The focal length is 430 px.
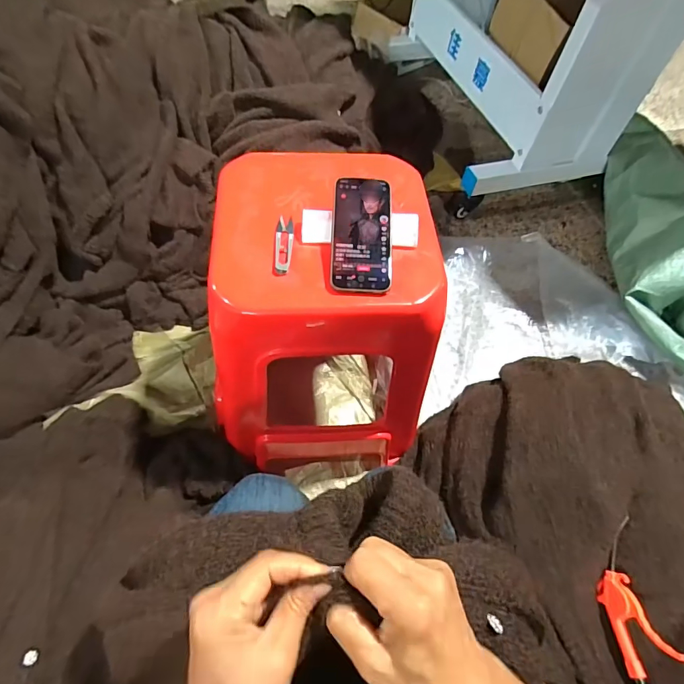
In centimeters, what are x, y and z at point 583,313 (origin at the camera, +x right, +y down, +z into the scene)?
(63.2, -7.5, 112.9)

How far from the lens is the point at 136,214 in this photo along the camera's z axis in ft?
3.125

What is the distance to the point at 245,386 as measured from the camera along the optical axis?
63.7cm

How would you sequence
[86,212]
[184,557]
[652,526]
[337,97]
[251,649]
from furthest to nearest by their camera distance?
[337,97] → [86,212] → [652,526] → [184,557] → [251,649]

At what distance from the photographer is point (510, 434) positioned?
0.734 m

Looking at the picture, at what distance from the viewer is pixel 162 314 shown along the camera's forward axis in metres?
1.038

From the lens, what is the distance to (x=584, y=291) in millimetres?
1162

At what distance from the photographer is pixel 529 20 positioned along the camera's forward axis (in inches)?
51.43

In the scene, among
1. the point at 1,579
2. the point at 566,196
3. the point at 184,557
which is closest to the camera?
the point at 184,557

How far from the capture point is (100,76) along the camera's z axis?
904 millimetres

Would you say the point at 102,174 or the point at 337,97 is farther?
the point at 337,97

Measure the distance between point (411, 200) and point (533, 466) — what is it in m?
0.457

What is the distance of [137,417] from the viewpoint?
924 mm

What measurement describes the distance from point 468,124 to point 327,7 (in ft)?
3.770

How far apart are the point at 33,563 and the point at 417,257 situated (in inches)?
27.24

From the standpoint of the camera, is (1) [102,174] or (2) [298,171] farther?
(1) [102,174]

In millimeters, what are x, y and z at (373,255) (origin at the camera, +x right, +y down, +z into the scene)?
(39, -109, 539)

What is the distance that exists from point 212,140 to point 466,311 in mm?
768

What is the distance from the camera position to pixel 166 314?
104.1cm

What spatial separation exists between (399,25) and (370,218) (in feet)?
4.923

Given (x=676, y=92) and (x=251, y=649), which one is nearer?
(x=251, y=649)

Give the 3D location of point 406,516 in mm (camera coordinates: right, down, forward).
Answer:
(61, 166, 409)

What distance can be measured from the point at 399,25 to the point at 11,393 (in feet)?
5.714
